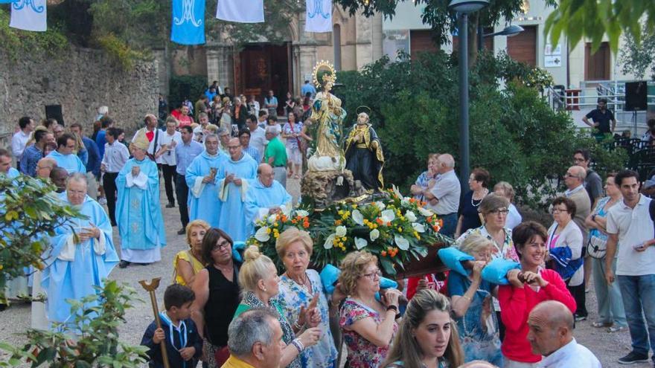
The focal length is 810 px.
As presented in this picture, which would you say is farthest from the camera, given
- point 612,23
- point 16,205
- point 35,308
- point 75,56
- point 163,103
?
point 163,103

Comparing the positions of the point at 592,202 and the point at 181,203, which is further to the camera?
the point at 181,203

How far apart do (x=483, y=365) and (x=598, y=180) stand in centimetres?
696

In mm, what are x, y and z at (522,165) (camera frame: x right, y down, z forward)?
(3023, -289, 12531)

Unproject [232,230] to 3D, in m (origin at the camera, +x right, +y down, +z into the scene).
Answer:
(-1.27, 0.62, 10.78)

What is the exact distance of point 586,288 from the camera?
32.0 ft

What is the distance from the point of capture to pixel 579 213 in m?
8.90

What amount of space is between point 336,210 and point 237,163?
166 inches

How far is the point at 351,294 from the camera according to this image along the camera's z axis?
516cm

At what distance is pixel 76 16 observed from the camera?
79.9 ft

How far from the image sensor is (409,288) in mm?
7070

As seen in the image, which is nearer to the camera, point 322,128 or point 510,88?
point 322,128

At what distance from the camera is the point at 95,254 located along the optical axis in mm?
7812

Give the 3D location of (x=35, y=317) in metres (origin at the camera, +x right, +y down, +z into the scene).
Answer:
(-2.94, 1.34, 8.12)

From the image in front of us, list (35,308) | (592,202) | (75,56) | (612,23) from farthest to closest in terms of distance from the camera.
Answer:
(75,56), (592,202), (35,308), (612,23)

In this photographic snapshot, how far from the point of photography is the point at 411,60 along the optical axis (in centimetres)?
1457

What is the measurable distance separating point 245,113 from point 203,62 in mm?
12544

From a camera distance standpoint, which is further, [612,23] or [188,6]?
[188,6]

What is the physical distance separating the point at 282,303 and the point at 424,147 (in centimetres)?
773

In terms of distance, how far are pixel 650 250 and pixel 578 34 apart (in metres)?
4.73

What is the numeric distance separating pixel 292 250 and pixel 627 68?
2696 centimetres

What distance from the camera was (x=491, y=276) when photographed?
532 centimetres

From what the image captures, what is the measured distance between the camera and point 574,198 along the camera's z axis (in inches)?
350
